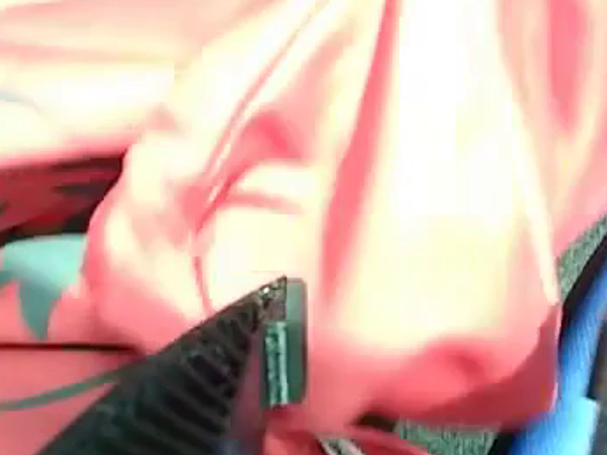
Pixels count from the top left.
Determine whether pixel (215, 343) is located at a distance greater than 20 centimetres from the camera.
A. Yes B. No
B
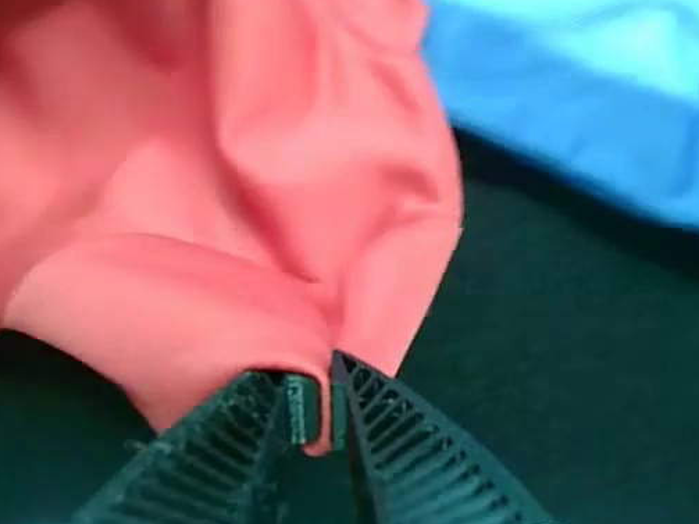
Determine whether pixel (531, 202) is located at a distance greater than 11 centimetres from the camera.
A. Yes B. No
A
